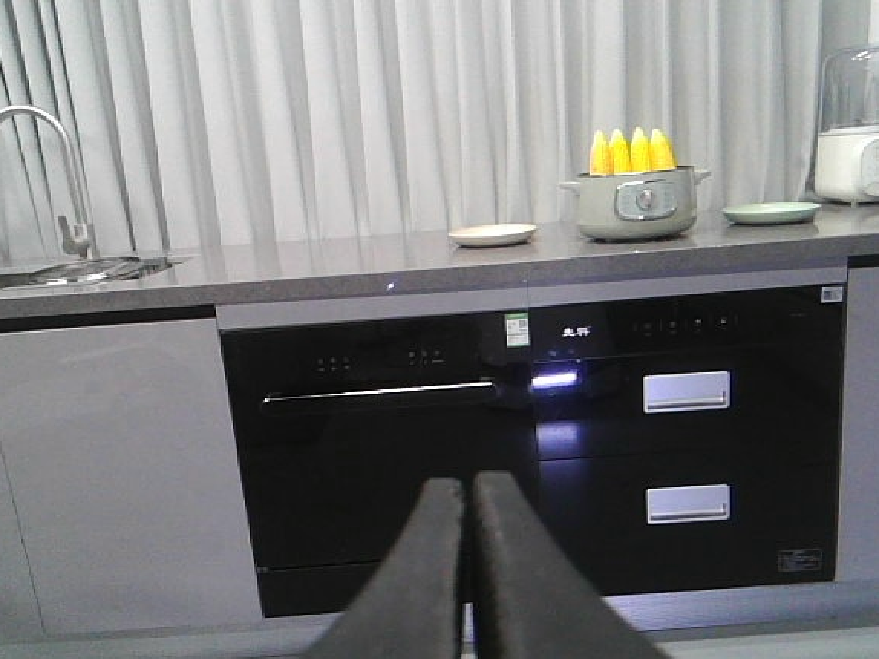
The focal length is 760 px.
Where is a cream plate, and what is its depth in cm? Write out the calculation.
Location: (492, 235)
Opposite edges: (449, 236), (532, 236)
Span in pixels = 532 - 449 = 83 px
True span: about 18.3 cm
Depth = focal length * true span / span in pixels = 760 * 18.3 / 83 = 167.6 cm
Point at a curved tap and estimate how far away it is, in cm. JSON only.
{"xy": [75, 186], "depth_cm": 190.4}
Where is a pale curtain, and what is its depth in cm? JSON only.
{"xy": [375, 109], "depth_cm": 193.2}
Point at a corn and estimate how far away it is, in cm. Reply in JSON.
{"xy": [633, 149], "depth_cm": 161.8}
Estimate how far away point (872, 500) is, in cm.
151.2
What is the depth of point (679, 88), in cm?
191.8
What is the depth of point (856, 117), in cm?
185.2
